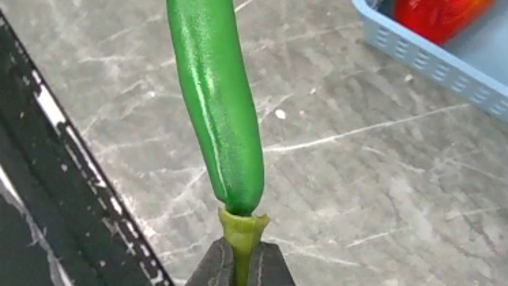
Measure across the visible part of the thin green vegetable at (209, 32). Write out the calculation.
Actual size: about 1.5 cm
Edge pixels: (173, 40), (236, 27)
Size in pixels = sqrt((236 - 173)^2 + (40 - 27)^2) = 64 px
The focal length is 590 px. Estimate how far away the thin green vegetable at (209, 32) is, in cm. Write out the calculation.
Distance from the camera = focal length * actual size / size in pixels = 590 * 1.5 / 64 = 13.8 cm
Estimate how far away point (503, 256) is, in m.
0.408
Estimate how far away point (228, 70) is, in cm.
13.7
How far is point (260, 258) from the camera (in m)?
0.128
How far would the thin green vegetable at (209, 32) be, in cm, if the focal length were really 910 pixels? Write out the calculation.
Distance from the camera = focal length * actual size / size in pixels = 910 * 1.5 / 64 = 21.3 cm
